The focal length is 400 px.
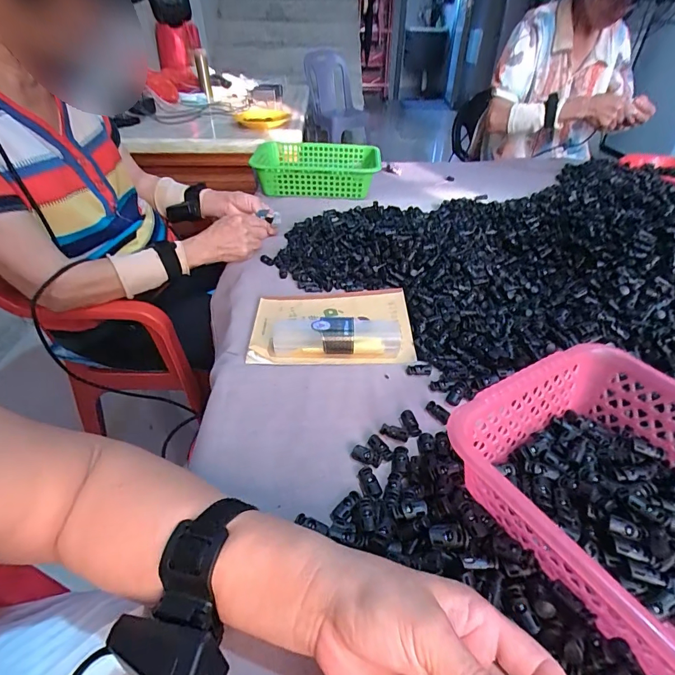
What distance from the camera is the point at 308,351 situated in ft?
1.620

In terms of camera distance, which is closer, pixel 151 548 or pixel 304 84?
pixel 151 548

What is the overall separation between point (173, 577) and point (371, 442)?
198mm

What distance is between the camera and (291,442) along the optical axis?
392mm

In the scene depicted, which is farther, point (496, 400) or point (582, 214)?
point (582, 214)

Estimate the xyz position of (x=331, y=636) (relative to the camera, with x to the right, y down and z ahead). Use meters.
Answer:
(-0.003, 0.157, 0.209)

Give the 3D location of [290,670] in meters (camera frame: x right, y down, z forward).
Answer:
(-0.030, 0.212, 0.254)

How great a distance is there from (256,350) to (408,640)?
35.7 cm

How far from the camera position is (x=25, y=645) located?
12.96 inches

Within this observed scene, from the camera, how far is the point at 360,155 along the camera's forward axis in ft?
3.425

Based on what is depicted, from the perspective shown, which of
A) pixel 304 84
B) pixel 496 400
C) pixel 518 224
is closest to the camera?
pixel 496 400

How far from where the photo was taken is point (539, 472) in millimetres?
335

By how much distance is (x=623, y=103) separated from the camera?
941mm

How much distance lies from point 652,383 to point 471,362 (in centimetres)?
16.7

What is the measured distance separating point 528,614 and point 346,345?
0.999ft

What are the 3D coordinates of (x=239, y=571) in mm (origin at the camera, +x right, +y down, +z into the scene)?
(-58, 140, 238)

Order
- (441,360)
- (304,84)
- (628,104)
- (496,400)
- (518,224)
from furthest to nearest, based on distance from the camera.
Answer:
(304,84)
(628,104)
(518,224)
(441,360)
(496,400)

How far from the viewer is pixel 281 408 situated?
42.2 centimetres

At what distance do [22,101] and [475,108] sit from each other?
4.104ft

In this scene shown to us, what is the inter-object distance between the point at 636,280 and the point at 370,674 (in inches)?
21.65

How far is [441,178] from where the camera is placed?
107.1 cm

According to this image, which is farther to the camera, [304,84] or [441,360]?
[304,84]

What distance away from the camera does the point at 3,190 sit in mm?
513
